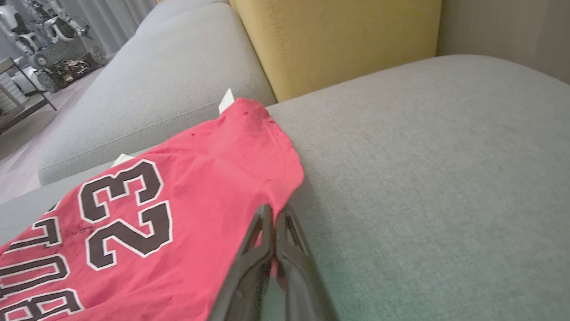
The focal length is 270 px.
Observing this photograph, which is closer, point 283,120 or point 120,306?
point 120,306

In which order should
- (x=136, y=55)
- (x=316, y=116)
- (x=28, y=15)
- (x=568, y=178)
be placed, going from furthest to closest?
(x=28, y=15)
(x=136, y=55)
(x=316, y=116)
(x=568, y=178)

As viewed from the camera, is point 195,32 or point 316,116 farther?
point 195,32

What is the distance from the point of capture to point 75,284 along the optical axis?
0.644ft

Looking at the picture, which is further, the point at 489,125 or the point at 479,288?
the point at 489,125

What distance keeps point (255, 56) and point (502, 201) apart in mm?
680

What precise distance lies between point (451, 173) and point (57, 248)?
333 mm

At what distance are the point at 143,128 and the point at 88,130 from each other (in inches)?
5.63

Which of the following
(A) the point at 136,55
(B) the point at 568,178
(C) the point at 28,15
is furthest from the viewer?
(C) the point at 28,15

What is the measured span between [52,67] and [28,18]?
661mm

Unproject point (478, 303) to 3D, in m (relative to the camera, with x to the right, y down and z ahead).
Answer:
(0.108, 0.080, 0.144)

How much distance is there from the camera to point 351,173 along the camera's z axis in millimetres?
239

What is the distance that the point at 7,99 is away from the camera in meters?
2.533

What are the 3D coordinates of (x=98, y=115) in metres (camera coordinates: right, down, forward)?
(-0.423, -0.103, 0.602)

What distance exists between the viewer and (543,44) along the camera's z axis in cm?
37.5

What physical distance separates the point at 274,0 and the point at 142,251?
399 mm

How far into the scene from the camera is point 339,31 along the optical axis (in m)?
0.463

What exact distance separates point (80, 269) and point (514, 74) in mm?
488

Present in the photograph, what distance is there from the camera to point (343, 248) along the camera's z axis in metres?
0.185

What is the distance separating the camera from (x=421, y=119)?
278 millimetres

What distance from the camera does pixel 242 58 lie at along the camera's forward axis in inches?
27.24

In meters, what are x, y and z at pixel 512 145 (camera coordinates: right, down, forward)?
(0.185, -0.012, 0.226)

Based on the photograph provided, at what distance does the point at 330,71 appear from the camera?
0.502 meters
